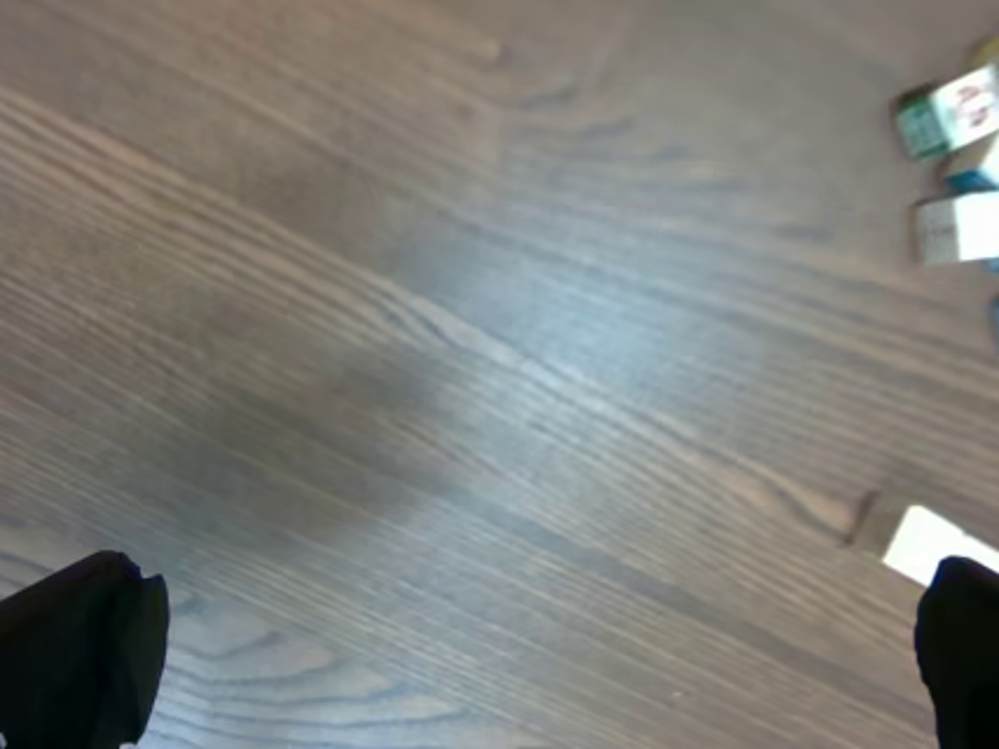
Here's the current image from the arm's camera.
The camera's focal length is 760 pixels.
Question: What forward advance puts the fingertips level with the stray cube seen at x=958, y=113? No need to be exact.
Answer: 30 centimetres.

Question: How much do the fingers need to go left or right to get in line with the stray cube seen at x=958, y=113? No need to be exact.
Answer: Right 21 centimetres.

